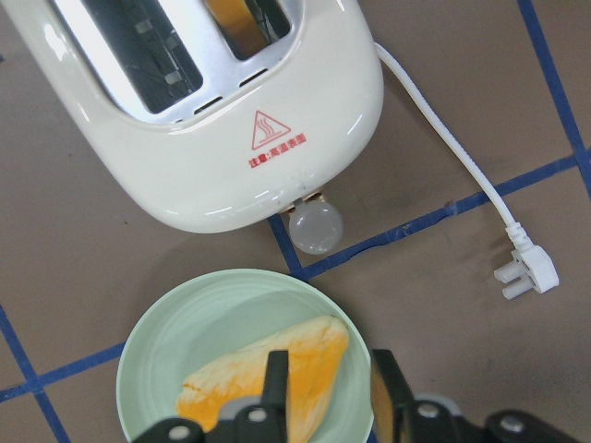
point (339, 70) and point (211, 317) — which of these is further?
point (211, 317)

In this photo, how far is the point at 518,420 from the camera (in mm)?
104

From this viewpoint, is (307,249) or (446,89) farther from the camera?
(446,89)

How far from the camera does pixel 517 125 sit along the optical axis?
329mm

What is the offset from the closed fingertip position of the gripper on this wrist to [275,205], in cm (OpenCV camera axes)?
(-2.2, -6.6, 2.7)

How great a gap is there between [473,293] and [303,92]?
24.3 cm

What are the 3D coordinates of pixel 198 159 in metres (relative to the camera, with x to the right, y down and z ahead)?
(-0.043, -0.025, 0.178)

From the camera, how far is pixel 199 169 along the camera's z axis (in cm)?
17.9

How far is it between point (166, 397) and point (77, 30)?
281 mm

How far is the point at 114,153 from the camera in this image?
0.18 meters

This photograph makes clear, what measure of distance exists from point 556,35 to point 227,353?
0.35m

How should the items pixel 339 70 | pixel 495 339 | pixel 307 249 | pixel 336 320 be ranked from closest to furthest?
pixel 339 70 < pixel 307 249 < pixel 336 320 < pixel 495 339

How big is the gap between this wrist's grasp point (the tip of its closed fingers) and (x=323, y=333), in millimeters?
155

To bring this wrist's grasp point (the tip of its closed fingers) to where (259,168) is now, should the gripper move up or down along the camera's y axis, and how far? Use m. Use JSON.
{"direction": "up", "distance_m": 0.081}

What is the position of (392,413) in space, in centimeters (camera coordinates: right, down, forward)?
(2.6, 5.5, 12.0)

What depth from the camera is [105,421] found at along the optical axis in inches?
13.94

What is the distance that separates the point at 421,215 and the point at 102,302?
265 mm

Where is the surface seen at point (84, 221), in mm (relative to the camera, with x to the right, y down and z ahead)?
(-171, 3, 337)

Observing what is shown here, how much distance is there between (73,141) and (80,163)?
18mm

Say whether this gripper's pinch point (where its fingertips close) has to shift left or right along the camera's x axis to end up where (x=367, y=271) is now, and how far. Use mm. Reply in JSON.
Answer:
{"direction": "right", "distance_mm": 42}

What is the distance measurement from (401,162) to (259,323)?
17.0 centimetres

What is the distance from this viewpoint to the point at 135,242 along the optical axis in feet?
1.11

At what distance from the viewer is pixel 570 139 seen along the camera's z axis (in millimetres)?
330

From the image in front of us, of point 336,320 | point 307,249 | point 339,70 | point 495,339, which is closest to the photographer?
point 339,70

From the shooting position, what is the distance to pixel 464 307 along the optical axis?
0.34m

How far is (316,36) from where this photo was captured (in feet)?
0.57

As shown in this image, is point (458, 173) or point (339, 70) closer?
point (339, 70)
